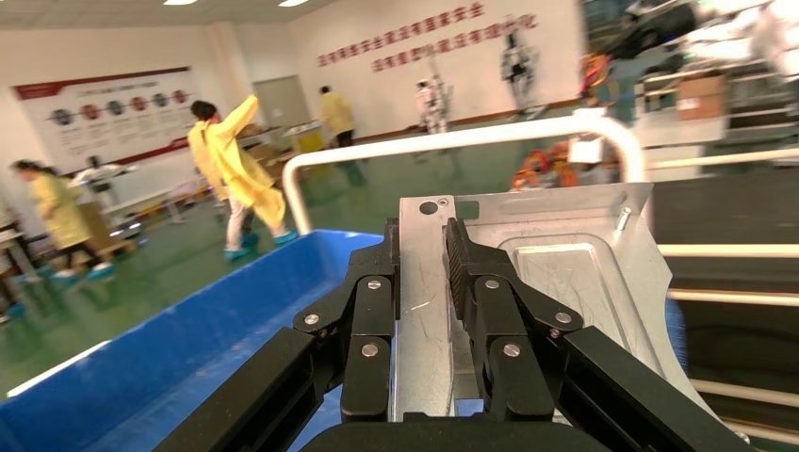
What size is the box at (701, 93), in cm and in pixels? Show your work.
Physical size ≈ 28.8 cm
Edges: (701, 78), (701, 118)
Size in pixels = 118 − 78 = 40 px
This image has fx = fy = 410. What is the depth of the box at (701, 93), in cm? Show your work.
Distance from the camera = focal length × physical size / size in pixels = 410 × 28.8 / 40 = 295.2 cm
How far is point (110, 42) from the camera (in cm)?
531.0
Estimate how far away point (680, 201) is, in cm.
126.2
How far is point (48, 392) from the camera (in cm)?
40.4
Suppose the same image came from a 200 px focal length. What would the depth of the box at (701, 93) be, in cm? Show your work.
Distance from the camera = focal length × physical size / size in pixels = 200 × 28.8 / 40 = 144.0 cm
